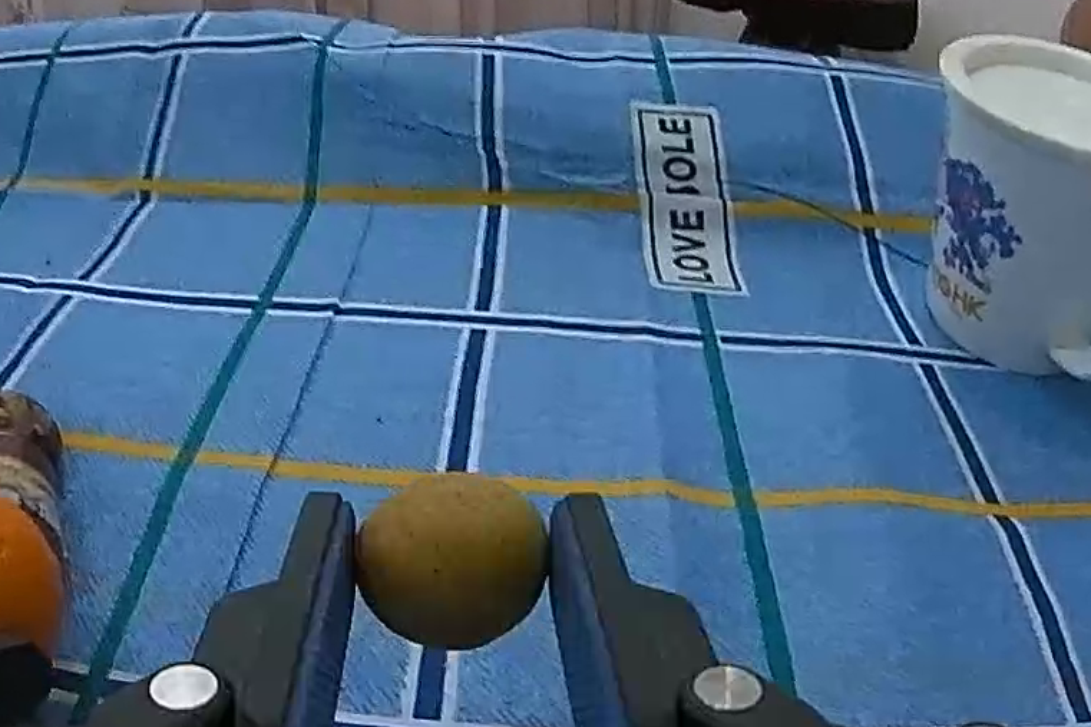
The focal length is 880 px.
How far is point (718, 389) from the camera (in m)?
0.26
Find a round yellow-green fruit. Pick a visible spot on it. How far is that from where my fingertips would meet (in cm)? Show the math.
Where the fingertips would meet: pixel (450, 533), depth ≈ 12.9 cm
Round yellow-green fruit: pixel (453, 561), depth ≈ 11.2 cm
Forward = object depth - fingertip depth = 11.2 - 12.9 = -1.7 cm
Right of the fingertips ≈ 0.0 cm
Down from the fingertips ≈ -0.1 cm
Total distance = √(forward² + right² + down²) = √((-1.7)² + 0.0² + (-0.1)²) = 1.7 cm
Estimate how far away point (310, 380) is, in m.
0.27
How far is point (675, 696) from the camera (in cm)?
7.8
